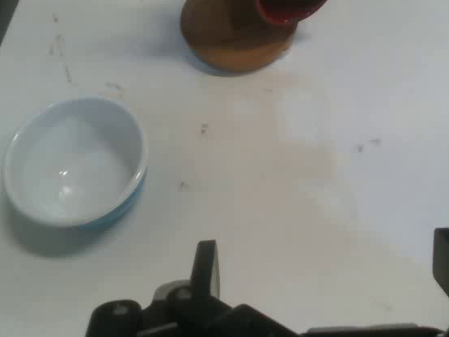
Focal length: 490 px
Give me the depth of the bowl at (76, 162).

Around 54.5 cm.

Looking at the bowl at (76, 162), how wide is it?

Around 14.1 cm.

